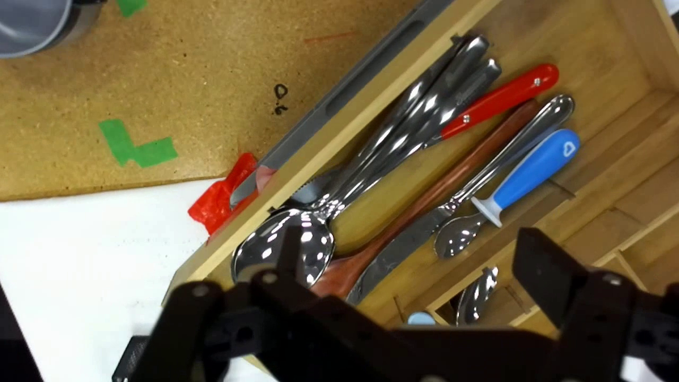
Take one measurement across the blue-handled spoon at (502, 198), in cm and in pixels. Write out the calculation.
Actual span ~ 12.3 cm
Endpoints: (436, 253), (577, 137)
Span in pixels = sqrt((577 - 436)**2 + (253 - 137)**2) = 183 px
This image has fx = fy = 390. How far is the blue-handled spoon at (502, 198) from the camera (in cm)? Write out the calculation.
Depth = focal length * actual span / span in pixels = 390 * 12.3 / 183 = 26.2 cm
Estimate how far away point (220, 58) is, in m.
0.35
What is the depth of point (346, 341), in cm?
8.2
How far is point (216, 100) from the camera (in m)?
0.37
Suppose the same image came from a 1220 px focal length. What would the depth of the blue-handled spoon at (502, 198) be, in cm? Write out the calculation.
Depth = focal length * actual span / span in pixels = 1220 * 12.3 / 183 = 82.0 cm
